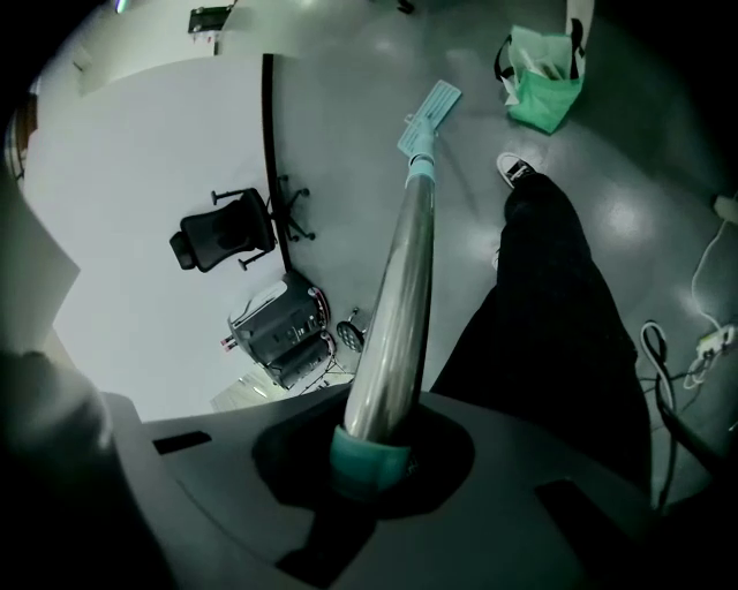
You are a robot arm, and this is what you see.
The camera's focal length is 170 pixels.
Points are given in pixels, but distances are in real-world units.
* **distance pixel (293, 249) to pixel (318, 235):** 0.68 metres.
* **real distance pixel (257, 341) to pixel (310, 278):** 0.95 metres.
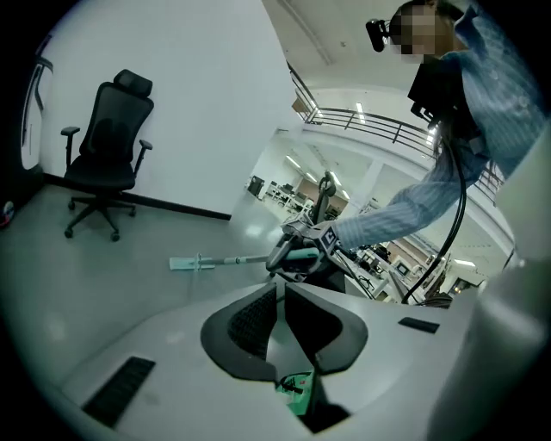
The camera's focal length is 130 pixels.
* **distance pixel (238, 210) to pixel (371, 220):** 2.65 metres.
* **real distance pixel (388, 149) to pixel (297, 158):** 3.61 metres.
